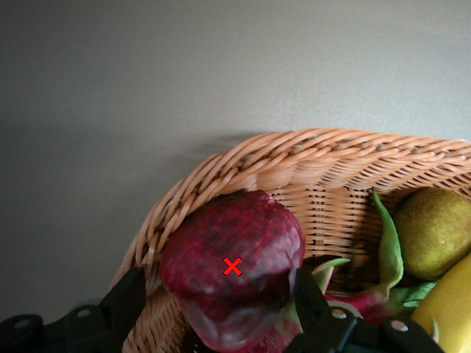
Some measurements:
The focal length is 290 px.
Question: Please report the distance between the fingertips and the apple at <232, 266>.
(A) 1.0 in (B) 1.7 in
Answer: (B) 1.7 in

